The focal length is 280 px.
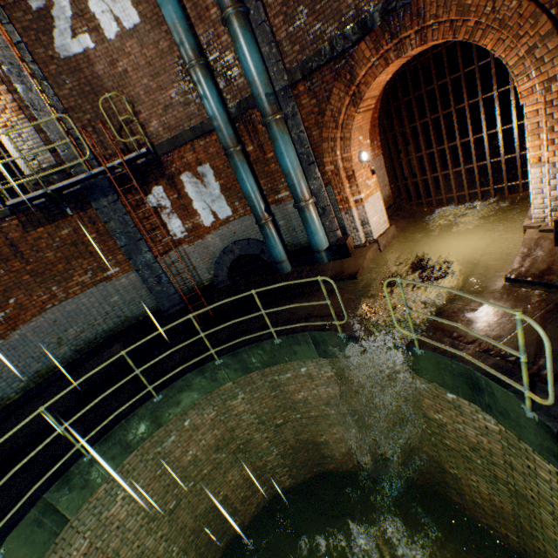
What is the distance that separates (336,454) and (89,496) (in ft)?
19.0

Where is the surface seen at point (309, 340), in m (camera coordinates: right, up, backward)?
(0.63, -1.28, -5.81)

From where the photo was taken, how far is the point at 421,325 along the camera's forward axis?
507cm

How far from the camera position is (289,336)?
5910mm

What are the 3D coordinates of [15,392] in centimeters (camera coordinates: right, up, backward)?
(-657, -284, -695)

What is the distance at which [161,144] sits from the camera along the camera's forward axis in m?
7.66

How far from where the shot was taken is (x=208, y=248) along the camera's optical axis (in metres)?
8.85

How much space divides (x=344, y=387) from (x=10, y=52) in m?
10.9

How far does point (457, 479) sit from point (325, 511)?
4.92 meters

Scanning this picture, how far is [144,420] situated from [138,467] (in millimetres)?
1166

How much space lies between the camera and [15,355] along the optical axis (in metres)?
7.00

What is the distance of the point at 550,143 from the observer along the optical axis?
438 cm

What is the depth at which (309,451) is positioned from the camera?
7.91m

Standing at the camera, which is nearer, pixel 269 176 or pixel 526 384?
pixel 526 384

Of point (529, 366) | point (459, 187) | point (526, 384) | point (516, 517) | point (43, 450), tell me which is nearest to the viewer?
point (526, 384)

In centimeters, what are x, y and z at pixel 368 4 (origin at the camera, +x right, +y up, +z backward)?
(168, 517, -526)

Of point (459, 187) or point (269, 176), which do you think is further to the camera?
point (459, 187)

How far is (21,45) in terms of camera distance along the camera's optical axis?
21.2 feet

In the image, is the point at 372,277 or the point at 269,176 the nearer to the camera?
the point at 372,277

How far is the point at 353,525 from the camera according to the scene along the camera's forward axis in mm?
9203

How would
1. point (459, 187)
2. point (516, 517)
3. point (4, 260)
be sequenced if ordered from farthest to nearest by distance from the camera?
point (459, 187) → point (4, 260) → point (516, 517)

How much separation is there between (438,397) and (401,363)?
777mm

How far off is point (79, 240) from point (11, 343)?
119 inches
